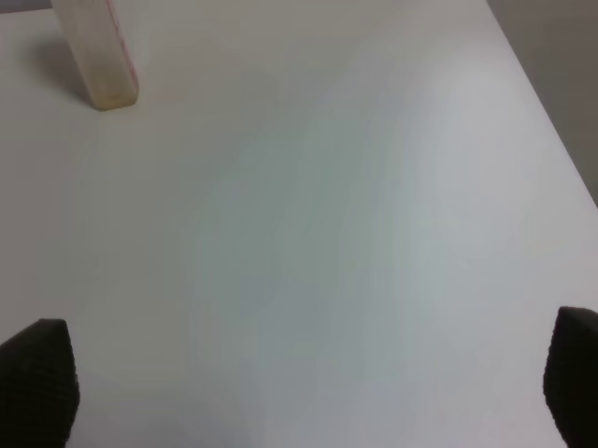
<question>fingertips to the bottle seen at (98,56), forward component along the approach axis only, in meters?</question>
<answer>approximately 0.381 meters</answer>
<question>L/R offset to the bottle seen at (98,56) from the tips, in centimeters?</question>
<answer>left 15.3 centimeters</answer>
